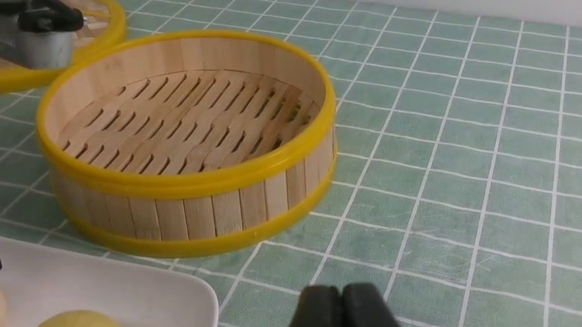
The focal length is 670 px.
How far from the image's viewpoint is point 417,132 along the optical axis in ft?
2.002

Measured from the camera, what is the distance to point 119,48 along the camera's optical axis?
24.03 inches

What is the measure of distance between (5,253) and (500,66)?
20.25 inches

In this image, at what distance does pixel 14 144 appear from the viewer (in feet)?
1.999

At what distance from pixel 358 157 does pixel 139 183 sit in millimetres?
207

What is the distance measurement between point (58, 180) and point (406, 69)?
1.256 feet

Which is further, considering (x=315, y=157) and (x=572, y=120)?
(x=572, y=120)

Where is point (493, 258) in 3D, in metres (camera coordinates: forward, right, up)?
(0.472, 0.143, -0.067)

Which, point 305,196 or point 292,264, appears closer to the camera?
point 292,264

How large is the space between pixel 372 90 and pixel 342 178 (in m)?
0.154

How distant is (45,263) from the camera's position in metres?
0.455

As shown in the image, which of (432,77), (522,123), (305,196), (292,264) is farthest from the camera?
(432,77)

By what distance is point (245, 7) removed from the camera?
860 millimetres

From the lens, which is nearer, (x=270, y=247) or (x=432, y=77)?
(x=270, y=247)

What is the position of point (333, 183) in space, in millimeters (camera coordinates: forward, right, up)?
(549, 35, -17)

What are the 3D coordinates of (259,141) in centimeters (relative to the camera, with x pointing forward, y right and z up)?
(55.1, -2.6, 1.8)

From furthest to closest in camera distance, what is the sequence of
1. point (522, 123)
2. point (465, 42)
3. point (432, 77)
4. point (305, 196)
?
point (465, 42) → point (432, 77) → point (522, 123) → point (305, 196)

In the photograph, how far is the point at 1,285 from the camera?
44.7 cm

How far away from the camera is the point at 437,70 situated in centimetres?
70.7

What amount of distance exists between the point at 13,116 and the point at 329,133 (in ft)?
1.066

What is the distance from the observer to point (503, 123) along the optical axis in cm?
61.6

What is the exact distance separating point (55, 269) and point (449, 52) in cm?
48.3

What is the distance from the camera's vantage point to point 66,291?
0.441m
